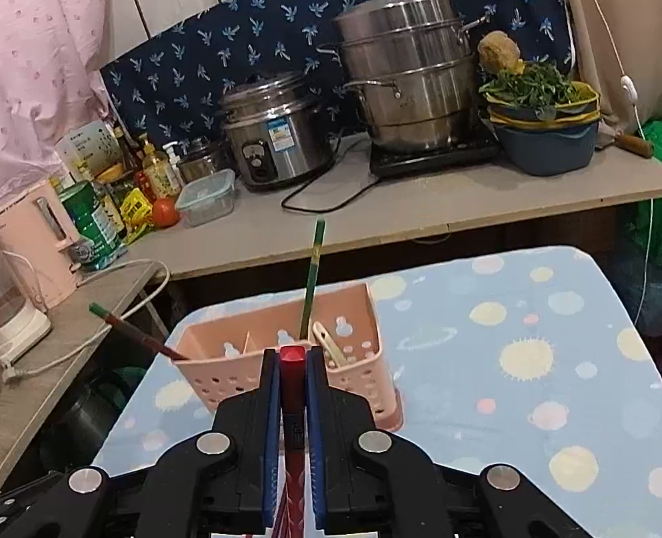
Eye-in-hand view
Please verify whether the lens is less than 300 millimeters from the surface at (x=366, y=333). Reply YES or NO.
Answer:
NO
I'd like to know which is nearer the camera: the surface at (x=362, y=331) or the surface at (x=67, y=147).
Answer:
surface at (x=362, y=331)
Find the real distance, not the image one, between the surface at (x=58, y=219) and the surface at (x=9, y=106). I need it in millimeters.
Answer:
455
What depth does the camera see the surface at (x=91, y=265) at in millimeters?
Answer:
893
